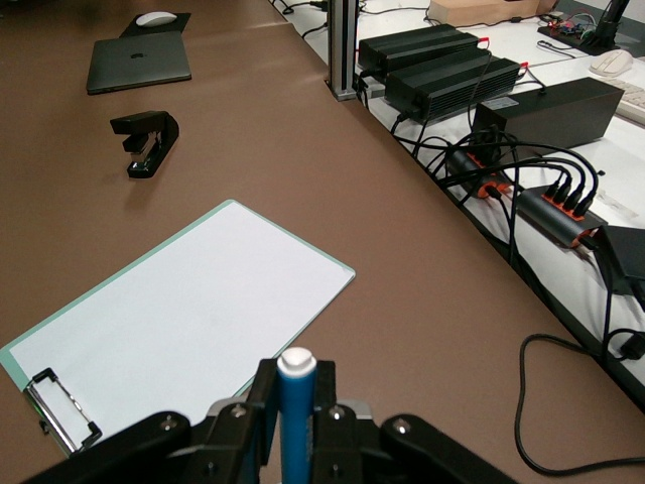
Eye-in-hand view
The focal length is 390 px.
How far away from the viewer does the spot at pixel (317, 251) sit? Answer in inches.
18.8 inches
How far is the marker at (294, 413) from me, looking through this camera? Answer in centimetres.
15.3 centimetres
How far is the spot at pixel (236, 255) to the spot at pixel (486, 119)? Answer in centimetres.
42.4 centimetres
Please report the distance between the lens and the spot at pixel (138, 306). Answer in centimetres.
42.2 centimetres
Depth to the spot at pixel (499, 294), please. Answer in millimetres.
429 millimetres
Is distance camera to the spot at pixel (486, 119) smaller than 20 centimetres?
no
